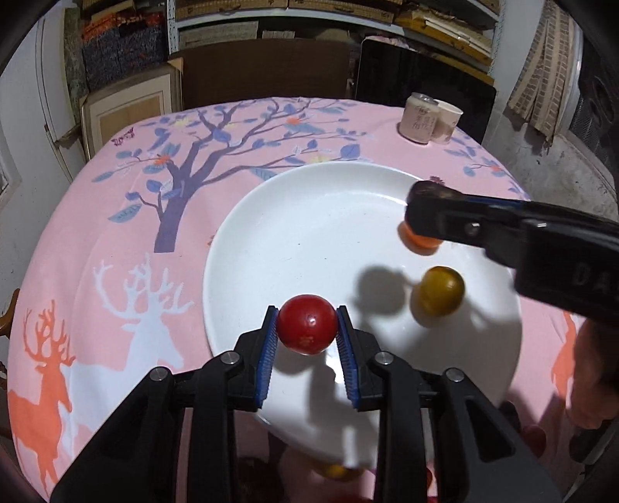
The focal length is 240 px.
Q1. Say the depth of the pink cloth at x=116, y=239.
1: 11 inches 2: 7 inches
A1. 2: 7 inches

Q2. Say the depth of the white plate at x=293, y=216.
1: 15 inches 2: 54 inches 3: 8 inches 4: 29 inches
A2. 3: 8 inches

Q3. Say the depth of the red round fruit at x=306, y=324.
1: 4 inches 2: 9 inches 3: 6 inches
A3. 1: 4 inches

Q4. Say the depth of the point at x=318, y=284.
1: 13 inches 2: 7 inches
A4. 2: 7 inches

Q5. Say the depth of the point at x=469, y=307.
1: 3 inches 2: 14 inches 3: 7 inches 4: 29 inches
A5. 3: 7 inches

